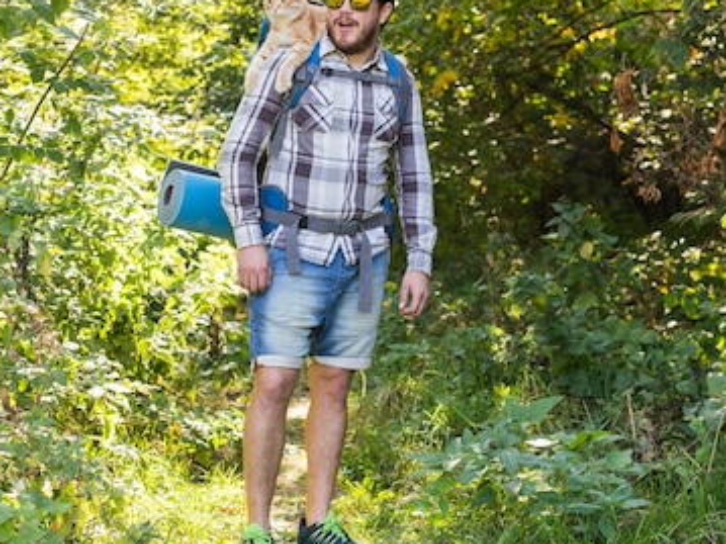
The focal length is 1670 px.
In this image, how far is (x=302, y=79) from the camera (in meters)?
4.98

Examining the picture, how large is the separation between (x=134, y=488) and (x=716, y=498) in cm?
194

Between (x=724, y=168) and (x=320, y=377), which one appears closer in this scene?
(x=320, y=377)

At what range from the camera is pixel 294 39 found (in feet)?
16.5

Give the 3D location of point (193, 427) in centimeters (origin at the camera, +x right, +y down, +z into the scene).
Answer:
(-70, 64, 685)

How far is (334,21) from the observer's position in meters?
5.00

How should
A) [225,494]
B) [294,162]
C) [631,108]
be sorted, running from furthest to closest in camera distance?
1. [631,108]
2. [225,494]
3. [294,162]

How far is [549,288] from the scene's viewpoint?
713 centimetres

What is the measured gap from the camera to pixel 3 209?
481cm

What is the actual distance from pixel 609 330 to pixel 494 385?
0.64 meters

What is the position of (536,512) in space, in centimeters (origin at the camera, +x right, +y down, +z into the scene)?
(54, 75, 526)

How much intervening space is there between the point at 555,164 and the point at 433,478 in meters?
3.89

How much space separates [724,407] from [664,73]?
260 cm

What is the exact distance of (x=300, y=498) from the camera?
21.5 feet

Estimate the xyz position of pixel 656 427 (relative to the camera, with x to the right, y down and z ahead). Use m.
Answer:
(1.08, 0.57, 6.25)

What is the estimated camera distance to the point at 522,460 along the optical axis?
17.2 ft

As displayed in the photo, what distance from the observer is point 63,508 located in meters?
3.73

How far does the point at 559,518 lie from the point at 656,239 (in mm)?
2996

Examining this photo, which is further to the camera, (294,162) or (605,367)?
(605,367)

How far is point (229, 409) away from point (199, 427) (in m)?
0.72

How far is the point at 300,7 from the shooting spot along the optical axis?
5036 mm

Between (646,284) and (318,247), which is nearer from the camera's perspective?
(318,247)

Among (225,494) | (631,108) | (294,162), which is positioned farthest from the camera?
(631,108)
